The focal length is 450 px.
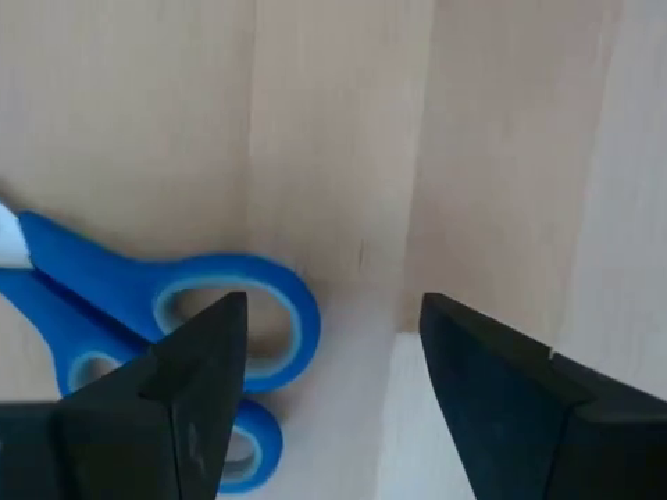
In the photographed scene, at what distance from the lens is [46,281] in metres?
0.127

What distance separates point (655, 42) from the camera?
0.126m

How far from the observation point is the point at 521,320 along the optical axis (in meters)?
0.140

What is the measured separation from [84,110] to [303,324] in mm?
88

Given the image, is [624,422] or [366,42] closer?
[624,422]

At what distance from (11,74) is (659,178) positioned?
0.608 feet

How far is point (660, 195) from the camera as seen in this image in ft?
0.444

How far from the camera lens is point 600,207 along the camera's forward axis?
5.32 inches

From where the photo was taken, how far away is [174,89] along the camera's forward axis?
123 mm

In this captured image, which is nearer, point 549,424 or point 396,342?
point 549,424

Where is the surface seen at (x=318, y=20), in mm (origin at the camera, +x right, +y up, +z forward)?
(-4, 62, 121)

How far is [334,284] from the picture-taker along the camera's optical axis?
0.135m

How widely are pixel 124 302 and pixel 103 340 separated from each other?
14 millimetres

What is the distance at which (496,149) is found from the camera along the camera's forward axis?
13.0 centimetres

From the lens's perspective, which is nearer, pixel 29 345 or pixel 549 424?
pixel 549 424

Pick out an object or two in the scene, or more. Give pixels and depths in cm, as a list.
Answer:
- scissors (145, 327): 12.9 cm

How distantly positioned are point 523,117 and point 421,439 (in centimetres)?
10.2

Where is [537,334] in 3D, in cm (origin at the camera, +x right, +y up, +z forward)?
(6.1, -2.5, 14.2)
